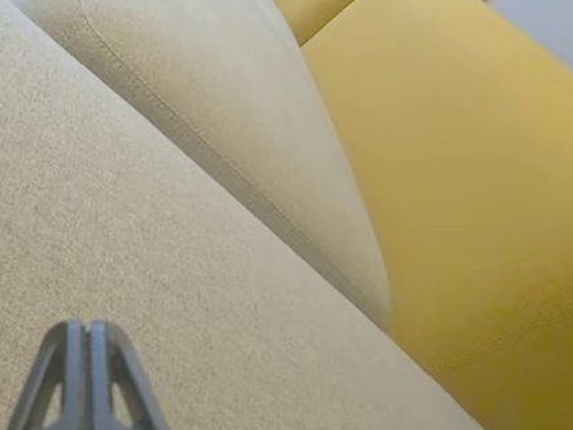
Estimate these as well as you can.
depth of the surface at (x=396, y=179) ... 1.111 meters.
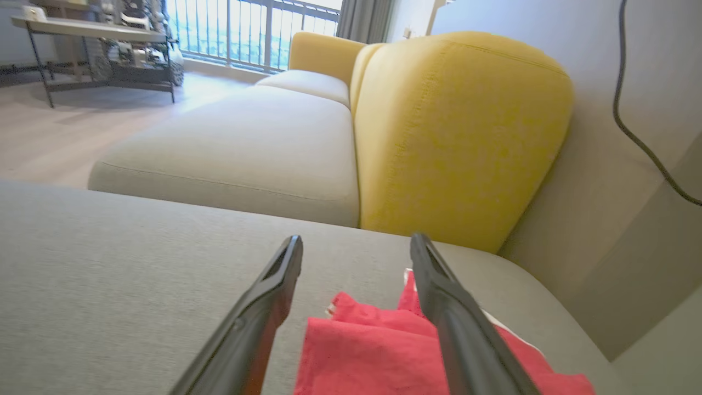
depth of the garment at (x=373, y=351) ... 0.180 meters.
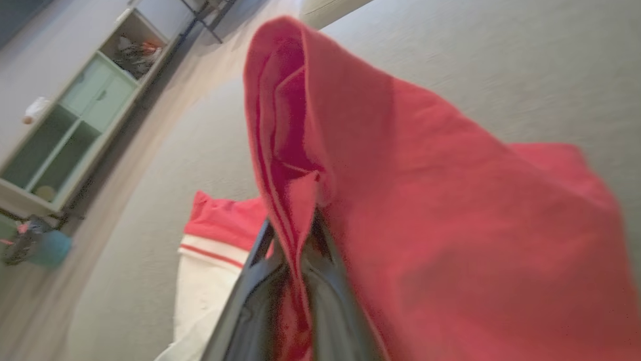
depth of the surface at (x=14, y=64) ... 1.860 meters.
